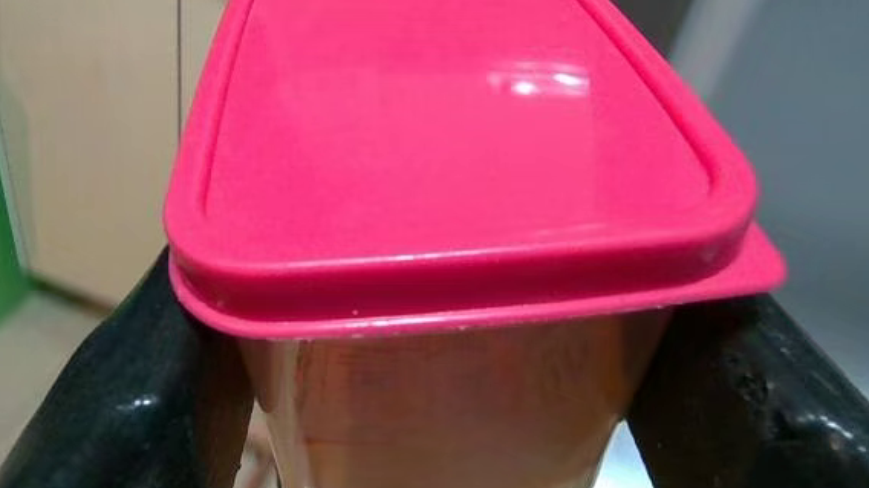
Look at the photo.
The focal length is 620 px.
<question>To grasp the pink-lidded container, what opening width is needed?
(A) 3.2 inches
(B) 1.6 inches</question>
<answer>A</answer>
<question>Compute the depth of the pink-lidded container in camera coordinates.
(A) 3.9 inches
(B) 1.1 inches
(C) 1.7 inches
(D) 2.6 inches</question>
<answer>D</answer>
